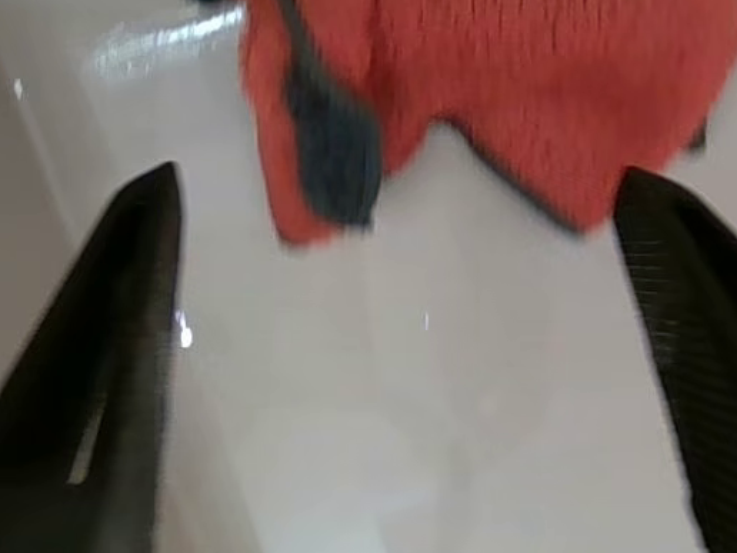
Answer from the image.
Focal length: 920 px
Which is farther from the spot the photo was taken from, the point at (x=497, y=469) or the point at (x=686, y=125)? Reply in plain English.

Comparing the point at (x=497, y=469) with the point at (x=686, y=125), the object at greater depth is the point at (x=497, y=469).

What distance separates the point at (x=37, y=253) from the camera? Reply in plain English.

The point at (x=37, y=253) has a depth from the camera of 27.0 centimeters.

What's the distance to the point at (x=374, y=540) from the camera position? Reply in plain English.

From where the picture was taken, the point at (x=374, y=540) is about 29.6 centimeters away.

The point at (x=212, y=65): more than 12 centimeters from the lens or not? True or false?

true

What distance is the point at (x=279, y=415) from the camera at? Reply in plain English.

Judging by eye, the point at (x=279, y=415) is 28.8 centimeters from the camera.

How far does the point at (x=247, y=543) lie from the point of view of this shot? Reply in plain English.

Along the camera's viewing axis, the point at (x=247, y=543) is 30.5 centimeters out.

